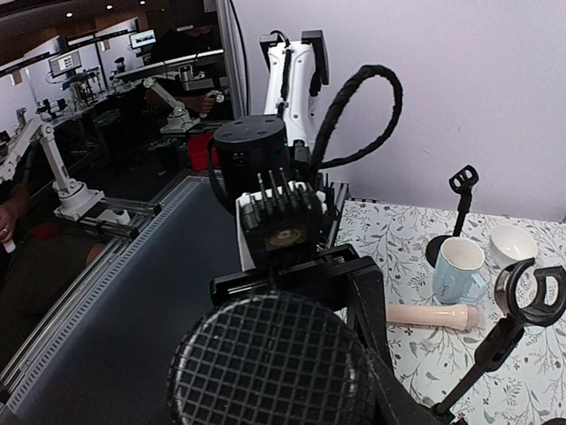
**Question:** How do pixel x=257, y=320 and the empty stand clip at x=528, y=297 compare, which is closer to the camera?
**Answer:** pixel x=257, y=320

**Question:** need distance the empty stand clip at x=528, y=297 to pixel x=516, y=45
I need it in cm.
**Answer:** 56.1 cm

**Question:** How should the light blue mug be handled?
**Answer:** Gently, keeping it upright.

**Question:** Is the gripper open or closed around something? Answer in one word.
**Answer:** Closed

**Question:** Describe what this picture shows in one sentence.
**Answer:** A robot gripper holds a microphone with a dark mesh head near a table with a floral cover, where there are stands, a light blue mug, a white bowl and a pinkish microphone-like object, with other robot arms in the background.

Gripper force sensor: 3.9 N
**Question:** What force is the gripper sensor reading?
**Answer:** The gripper force sensor reads 3.9 N.

